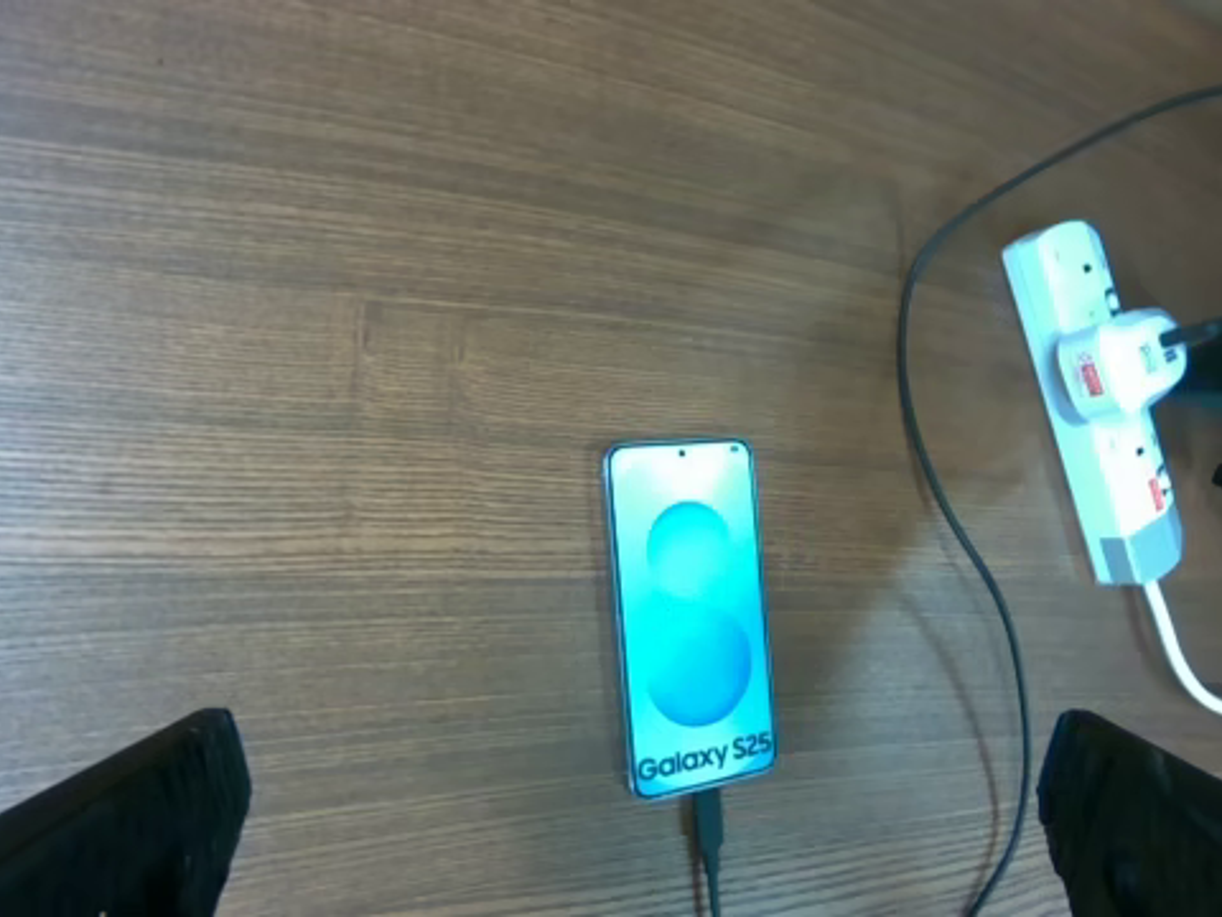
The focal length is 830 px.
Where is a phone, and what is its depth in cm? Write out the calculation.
Position in the image: (683, 500)
Opposite edges: (676, 442), (705, 784)
Span in pixels = √((705 - 676)² + (784 - 442)²) = 343 px
Actual span ≈ 14.5 cm
Depth = focal length · actual span / span in pixels = 830 · 14.5 / 343 = 35.1 cm
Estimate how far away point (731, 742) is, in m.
0.353
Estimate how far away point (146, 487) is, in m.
0.274
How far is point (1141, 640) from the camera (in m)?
0.493
